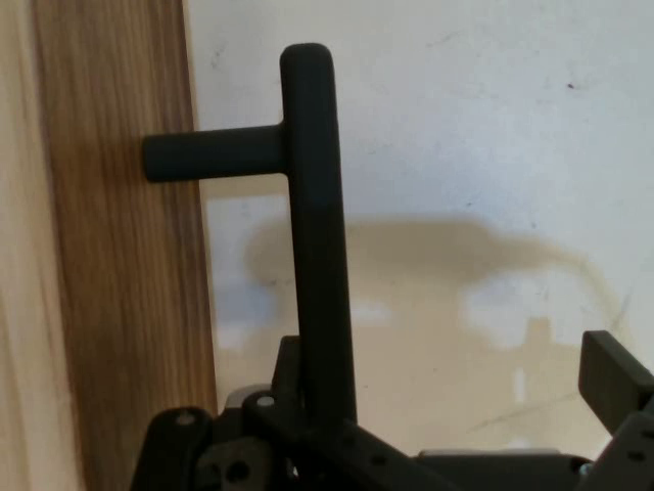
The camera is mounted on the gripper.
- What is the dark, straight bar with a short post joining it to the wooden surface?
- It is a black bar-style pull handle.
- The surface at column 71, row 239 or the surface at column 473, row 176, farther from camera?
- The surface at column 473, row 176
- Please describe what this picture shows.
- The picture shows a close view of a black bar handle mounted on a brown wood-grain surface, with parts of a black gripper along the bottom edge and a pale, shadowed surface behind them.
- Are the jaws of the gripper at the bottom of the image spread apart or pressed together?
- Spread apart.
